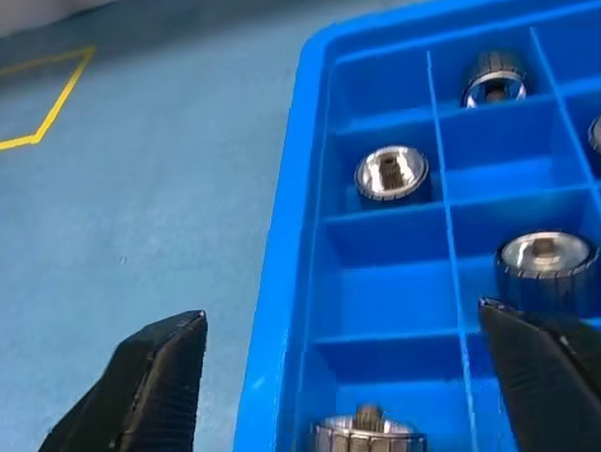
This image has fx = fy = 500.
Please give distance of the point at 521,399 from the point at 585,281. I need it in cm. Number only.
10.8
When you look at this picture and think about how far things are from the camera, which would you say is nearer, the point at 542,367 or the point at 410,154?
point at 542,367
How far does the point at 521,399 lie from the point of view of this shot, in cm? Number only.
8.6
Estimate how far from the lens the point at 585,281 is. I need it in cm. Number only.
17.4
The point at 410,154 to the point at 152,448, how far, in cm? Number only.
18.8
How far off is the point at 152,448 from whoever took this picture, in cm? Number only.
6.9
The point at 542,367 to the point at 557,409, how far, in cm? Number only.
0.7
